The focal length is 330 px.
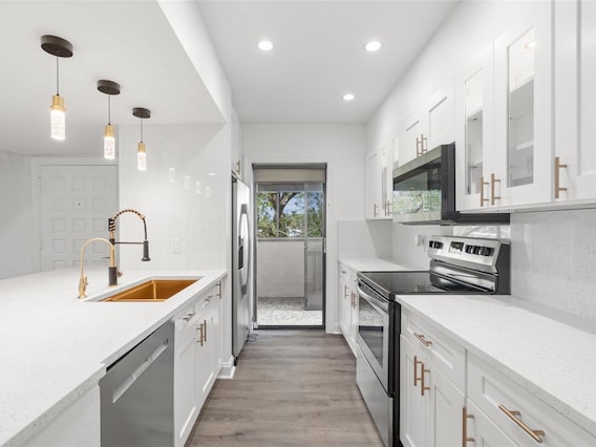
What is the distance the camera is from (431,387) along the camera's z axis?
1453mm

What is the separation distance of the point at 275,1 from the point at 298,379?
2.71m

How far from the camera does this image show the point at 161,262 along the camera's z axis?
2.80 metres

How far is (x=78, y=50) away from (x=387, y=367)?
232cm

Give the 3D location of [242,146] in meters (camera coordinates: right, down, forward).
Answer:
(-0.68, -0.95, 3.99)

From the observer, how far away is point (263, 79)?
281cm

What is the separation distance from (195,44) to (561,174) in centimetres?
180

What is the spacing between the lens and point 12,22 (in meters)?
1.34

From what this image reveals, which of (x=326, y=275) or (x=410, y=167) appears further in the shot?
(x=326, y=275)

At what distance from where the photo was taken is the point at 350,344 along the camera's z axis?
327 cm

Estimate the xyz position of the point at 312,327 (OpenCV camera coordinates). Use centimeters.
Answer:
(17, 132, 413)

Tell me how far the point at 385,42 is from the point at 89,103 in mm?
2162

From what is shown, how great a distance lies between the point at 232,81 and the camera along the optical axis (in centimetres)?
285

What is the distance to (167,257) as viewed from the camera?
280cm

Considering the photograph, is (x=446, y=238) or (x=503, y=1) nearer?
(x=503, y=1)

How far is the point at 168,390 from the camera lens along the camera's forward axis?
58.3 inches

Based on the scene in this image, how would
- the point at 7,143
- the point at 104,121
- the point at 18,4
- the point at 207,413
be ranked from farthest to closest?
the point at 7,143 → the point at 104,121 → the point at 207,413 → the point at 18,4

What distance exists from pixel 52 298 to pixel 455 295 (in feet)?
6.93

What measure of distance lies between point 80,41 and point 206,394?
85.8 inches

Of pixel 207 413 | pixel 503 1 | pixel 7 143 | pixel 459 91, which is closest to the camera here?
pixel 503 1

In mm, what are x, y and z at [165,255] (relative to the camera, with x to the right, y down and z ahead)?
(-1157, 279, 2797)

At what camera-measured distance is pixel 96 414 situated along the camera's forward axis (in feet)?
2.81

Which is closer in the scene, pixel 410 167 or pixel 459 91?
pixel 459 91
